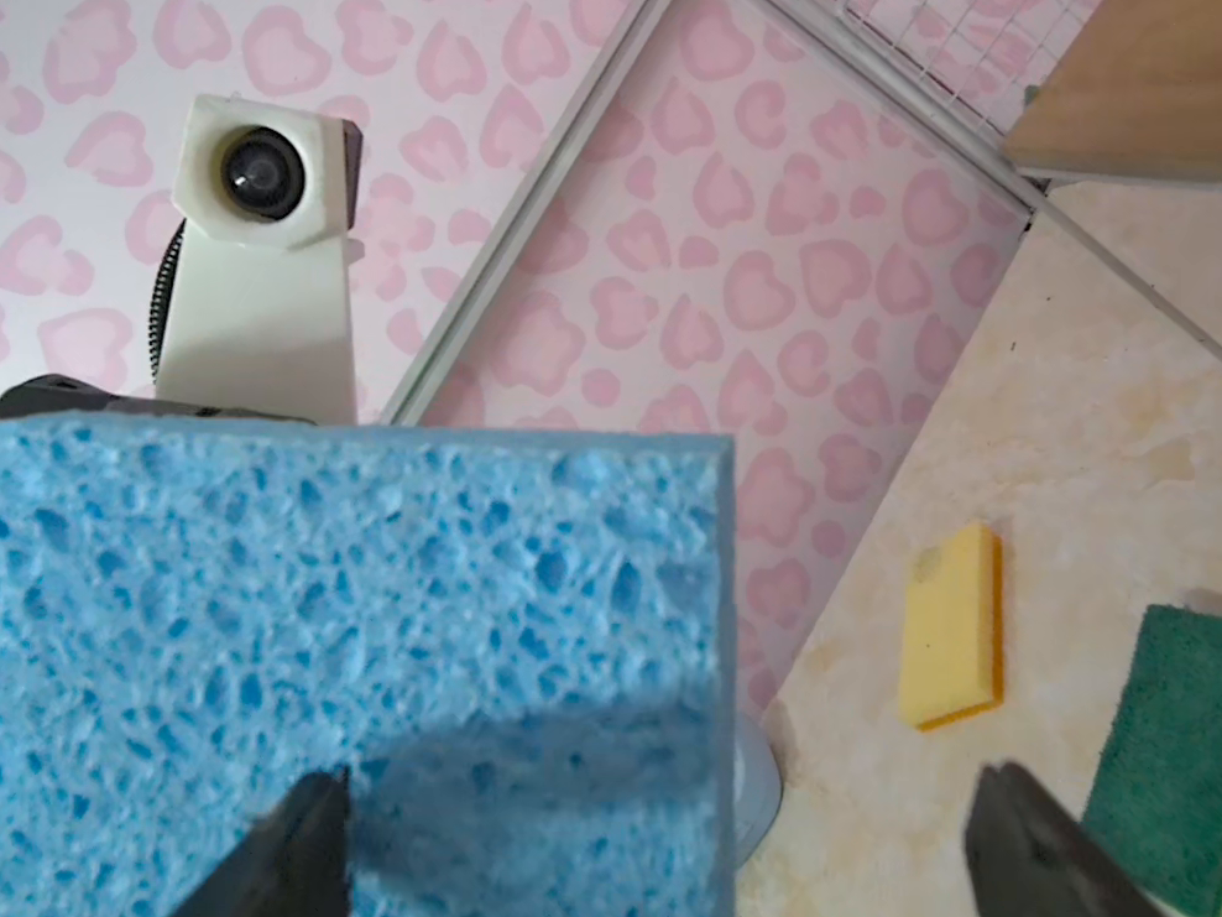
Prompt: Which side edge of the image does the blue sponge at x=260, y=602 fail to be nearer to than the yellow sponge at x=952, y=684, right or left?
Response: right

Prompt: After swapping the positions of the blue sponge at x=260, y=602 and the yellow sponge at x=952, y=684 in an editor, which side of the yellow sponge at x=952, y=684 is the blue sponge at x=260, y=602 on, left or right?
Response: right

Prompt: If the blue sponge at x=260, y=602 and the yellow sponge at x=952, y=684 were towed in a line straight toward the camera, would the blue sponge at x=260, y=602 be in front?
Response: yes

